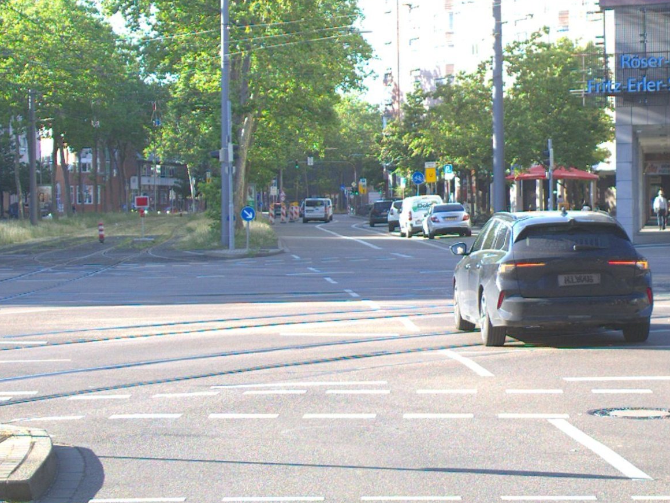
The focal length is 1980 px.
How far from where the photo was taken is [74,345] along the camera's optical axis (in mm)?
21881

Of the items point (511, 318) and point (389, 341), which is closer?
point (511, 318)

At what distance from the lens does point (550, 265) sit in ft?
65.1

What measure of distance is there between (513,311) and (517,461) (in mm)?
8615

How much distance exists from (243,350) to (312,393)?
16.2 ft

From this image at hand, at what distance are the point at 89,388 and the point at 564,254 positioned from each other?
542 centimetres

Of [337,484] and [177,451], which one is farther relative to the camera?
[177,451]

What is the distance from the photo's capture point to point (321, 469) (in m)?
11.6

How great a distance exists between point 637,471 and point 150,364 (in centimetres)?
897

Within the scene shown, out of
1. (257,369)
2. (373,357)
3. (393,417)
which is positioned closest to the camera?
(393,417)

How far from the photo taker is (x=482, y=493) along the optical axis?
10.6 metres

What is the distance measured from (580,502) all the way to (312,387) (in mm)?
6639

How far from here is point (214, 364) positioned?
63.7ft

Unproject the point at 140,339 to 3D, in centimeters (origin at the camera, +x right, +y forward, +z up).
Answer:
(-224, 2283, -101)

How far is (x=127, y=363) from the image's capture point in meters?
19.6

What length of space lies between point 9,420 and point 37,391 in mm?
2317

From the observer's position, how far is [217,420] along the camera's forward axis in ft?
46.2

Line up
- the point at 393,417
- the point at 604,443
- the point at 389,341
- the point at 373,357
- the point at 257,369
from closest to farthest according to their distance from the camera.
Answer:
the point at 604,443, the point at 393,417, the point at 257,369, the point at 373,357, the point at 389,341

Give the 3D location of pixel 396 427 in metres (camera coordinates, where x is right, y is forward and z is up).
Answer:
(0.43, 13.74, -1.21)

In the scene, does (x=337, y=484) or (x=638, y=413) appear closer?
(x=337, y=484)

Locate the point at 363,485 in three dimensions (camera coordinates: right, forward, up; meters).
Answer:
(0.16, 10.90, -1.28)

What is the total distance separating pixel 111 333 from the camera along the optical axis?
24.1 meters

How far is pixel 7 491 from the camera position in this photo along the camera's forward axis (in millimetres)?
10224
